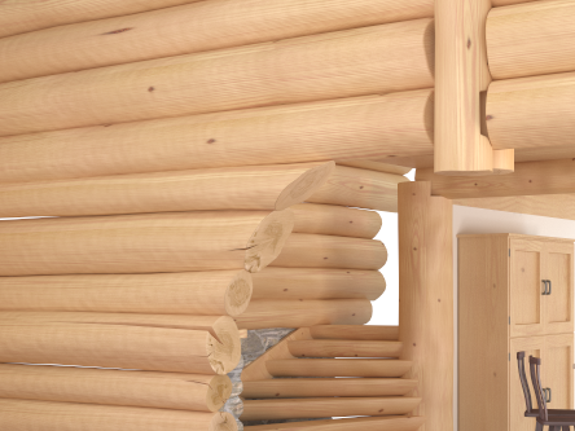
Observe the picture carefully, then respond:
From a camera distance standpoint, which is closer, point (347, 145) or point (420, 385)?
point (347, 145)

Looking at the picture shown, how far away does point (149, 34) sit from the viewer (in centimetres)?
928

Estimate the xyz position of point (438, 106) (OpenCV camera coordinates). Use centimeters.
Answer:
(99, -71, 758)

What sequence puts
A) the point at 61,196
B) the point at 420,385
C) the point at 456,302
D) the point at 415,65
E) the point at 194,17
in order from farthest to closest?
the point at 456,302 → the point at 420,385 → the point at 61,196 → the point at 194,17 → the point at 415,65

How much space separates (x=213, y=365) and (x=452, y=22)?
3125 mm

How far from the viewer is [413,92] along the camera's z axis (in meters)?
7.87

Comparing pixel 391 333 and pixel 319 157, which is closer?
pixel 319 157

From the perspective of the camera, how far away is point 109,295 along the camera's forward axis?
9458mm

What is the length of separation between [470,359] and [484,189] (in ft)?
6.40

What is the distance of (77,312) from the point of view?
9.70 m

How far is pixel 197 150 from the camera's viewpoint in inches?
349

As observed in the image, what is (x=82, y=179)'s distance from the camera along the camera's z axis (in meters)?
9.69

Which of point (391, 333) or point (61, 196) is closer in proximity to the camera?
point (61, 196)

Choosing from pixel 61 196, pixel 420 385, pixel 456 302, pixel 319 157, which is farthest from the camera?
pixel 456 302

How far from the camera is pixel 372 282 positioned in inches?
510

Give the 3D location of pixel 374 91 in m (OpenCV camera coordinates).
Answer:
(0.61, -0.87, 8.13)

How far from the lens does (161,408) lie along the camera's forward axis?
29.7ft

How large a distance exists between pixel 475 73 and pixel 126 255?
3.36 meters

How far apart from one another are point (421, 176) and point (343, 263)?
5.18 feet

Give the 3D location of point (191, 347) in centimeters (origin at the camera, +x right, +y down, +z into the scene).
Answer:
(-74, 101, 874)

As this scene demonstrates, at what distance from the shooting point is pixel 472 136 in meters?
7.48

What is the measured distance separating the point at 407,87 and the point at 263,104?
1.24m

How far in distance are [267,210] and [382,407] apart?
331cm
